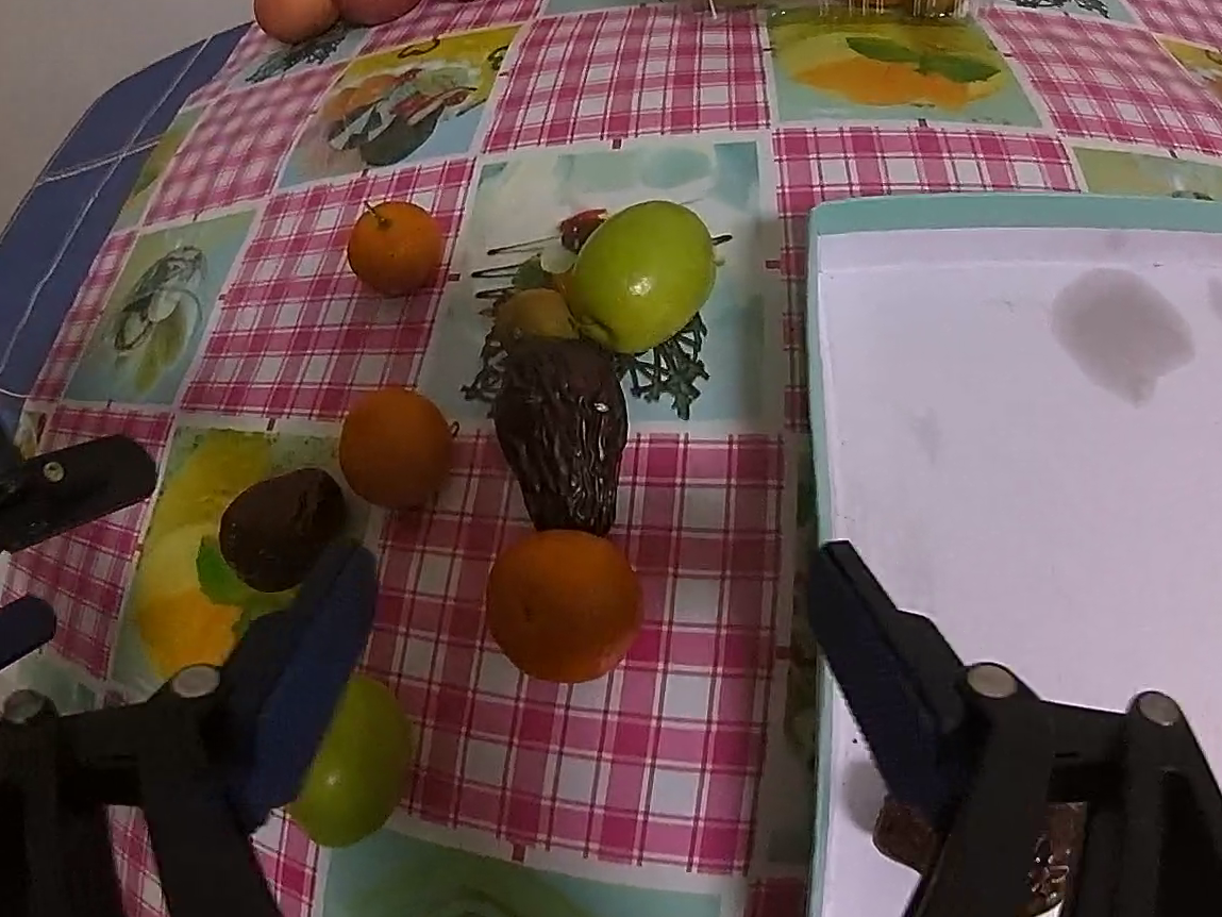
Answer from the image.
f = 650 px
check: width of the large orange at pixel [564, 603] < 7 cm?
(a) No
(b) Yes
b
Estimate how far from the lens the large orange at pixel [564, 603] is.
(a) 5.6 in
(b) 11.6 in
a
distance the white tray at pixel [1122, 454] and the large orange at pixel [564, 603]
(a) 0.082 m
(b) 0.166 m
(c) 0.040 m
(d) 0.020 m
b
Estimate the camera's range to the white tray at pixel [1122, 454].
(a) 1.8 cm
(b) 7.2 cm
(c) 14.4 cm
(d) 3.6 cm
c
